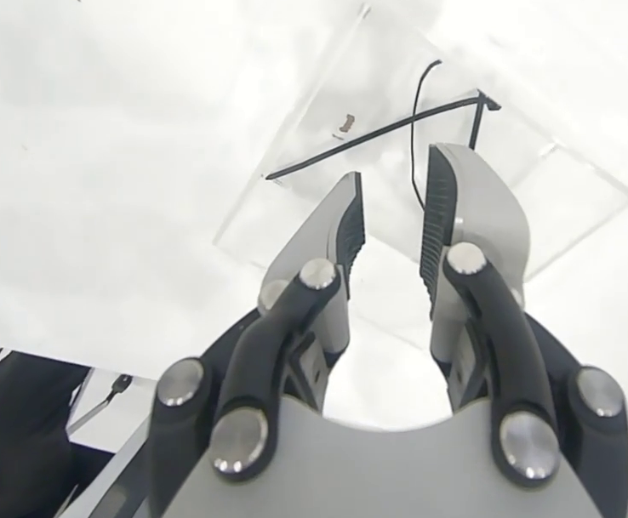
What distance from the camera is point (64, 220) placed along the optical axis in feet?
0.675

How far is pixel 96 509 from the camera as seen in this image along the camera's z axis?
50.1 cm

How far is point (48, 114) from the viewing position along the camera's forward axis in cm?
16.5

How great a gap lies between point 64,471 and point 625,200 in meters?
1.108

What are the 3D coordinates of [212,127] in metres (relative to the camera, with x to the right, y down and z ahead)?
(-0.039, -0.053, 0.151)

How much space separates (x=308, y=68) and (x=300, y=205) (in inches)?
2.37

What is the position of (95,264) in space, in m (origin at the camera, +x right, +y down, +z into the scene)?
(-0.107, -0.002, 0.223)

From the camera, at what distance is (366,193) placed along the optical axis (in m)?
0.155

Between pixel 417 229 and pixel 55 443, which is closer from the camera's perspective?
pixel 417 229

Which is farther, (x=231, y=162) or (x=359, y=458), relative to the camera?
(x=231, y=162)

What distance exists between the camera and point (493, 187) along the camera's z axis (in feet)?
0.294

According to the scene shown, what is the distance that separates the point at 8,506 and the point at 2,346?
0.759 metres

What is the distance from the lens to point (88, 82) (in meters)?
0.151

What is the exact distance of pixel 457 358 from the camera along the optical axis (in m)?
0.083

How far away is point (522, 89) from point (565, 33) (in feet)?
0.071

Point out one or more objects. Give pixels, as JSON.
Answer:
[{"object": "black zip tie", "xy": [343, 148]}, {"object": "clear plate", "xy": [557, 177]}]

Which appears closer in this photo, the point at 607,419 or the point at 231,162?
the point at 607,419

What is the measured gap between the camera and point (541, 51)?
0.332 ft
